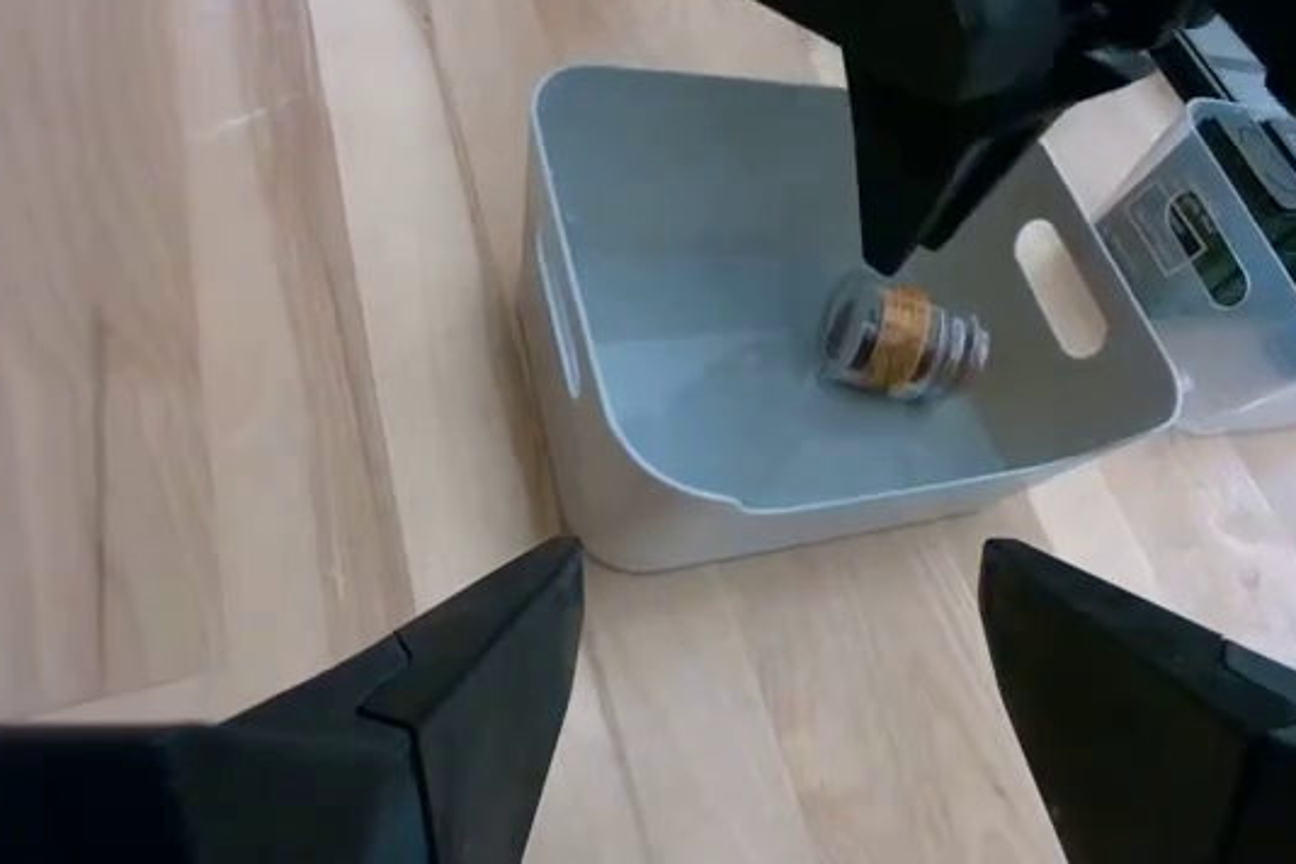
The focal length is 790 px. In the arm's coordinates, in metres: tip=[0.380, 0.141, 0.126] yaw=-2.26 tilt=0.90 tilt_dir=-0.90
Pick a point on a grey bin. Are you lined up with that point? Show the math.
Grey bin: at (729, 459)
Spot straight below the gripper: (622, 720)
Offset right in the picture ≈ 0.034 m
Offset up in the picture ≈ 0.090 m
Picture right, in the arm's axes = (cos(yaw), sin(yaw)) = (cos(-2.26), sin(-2.26)) = (-0.636, -0.772)
Picture up, in the arm's axes = (-sin(yaw), cos(yaw)) = (0.772, -0.636)
Move = offset right · picture right + offset up · picture up = 0.034 · (-0.636, -0.772) + 0.090 · (0.772, -0.636) = (0.048, -0.083) m
Goal = tip + move = (0.380, 0.141) + (0.048, -0.083) = (0.428, 0.058) m
Distance to move = √(0.048² + (-0.083)²) = 0.096 m
Lined up (within 0.02 m)? 0.096 ≥ 0.02, so no
